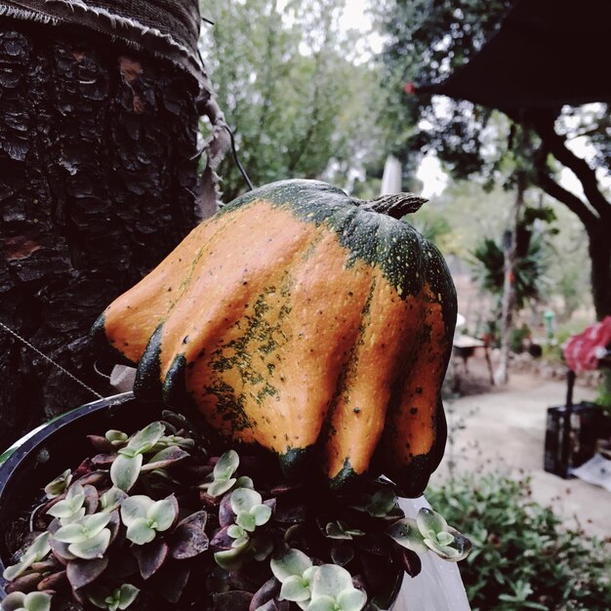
**Question:** What does the black crate at <576, 437> measure across (m)? Reply in plain English.
**Answer:** Somewhere near 0.29m.

**Question:** Can u tell how long the black crate at <576, 437> is
(in m) Reply in plain English.
**Answer:** It measures roughly 0.41m.

